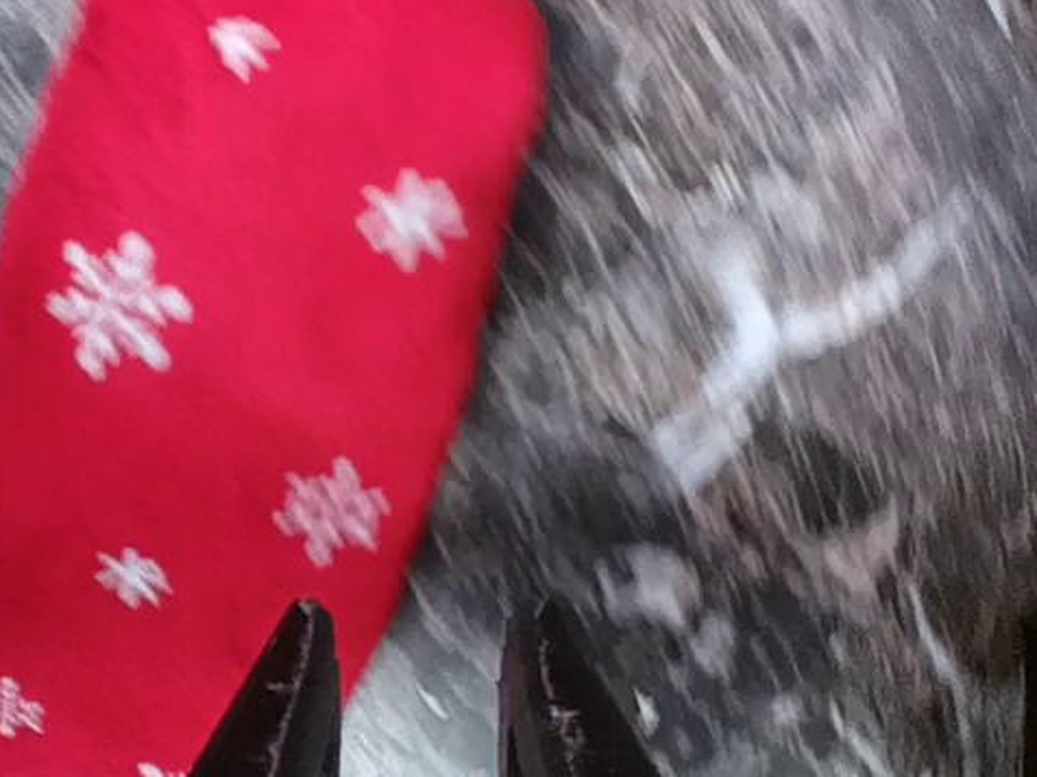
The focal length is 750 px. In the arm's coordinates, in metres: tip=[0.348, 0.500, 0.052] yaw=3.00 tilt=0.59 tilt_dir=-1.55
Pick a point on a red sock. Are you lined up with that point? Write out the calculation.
Red sock: pixel (242, 284)
Spot straight below the gripper: (446, 565)
Error right in the picture ≈ -0.027 m
Error up in the picture ≈ 0.044 m
Picture right, in the arm's axes = (cos(yaw), sin(yaw)) = (cos(3.00), sin(3.00)) = (-0.990, 0.141)
Picture up, in the arm's axes = (-sin(yaw), cos(yaw)) = (-0.141, -0.990)
Move = error right * picture right + error up * picture up = -0.027 * (-0.990, 0.141) + 0.044 * (-0.141, -0.990) = (0.021, -0.047) m
New position = tip + move = (0.348, 0.500) + (0.021, -0.047) = (0.369, 0.453) m
Distance to move = sqrt(0.021^2 + (-0.047)^2) = 0.051 m
Lined up (within 0.02 m)? 0.051 >= 0.02, so no
